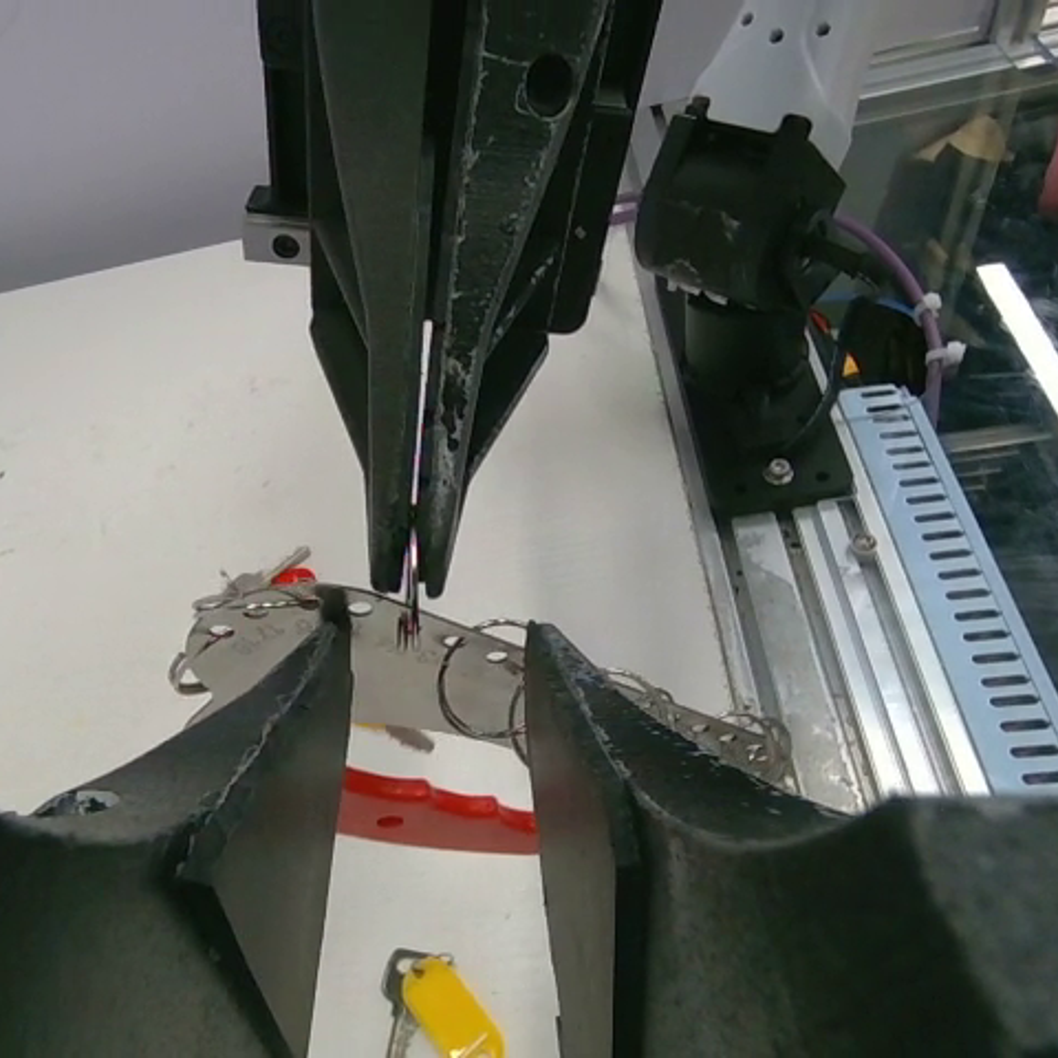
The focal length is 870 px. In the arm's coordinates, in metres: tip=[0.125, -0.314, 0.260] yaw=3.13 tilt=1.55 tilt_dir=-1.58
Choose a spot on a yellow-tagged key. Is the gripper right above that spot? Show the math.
Yellow-tagged key: pixel (441, 1001)
Spot straight below the gripper: (440, 642)
Offset right in the picture ≈ -0.059 m
Offset up in the picture ≈ -0.013 m
Picture right, in the arm's axes = (cos(yaw), sin(yaw)) = (cos(3.13), sin(3.13)) = (-1.000, 0.012)
Picture up, in the arm's axes = (-sin(yaw), cos(yaw)) = (-0.012, -1.000)
Move = offset right * picture right + offset up * picture up = -0.059 * (-1.000, 0.012) + (-0.013) * (-0.012, -1.000) = (0.059, 0.012) m
Goal = tip + move = (0.125, -0.314) + (0.059, 0.012) = (0.184, -0.302) m
Distance to move = sqrt(0.059^2 + 0.012^2) = 0.060 m
Lined up (within 0.02 m)? 0.060 >= 0.02, so no
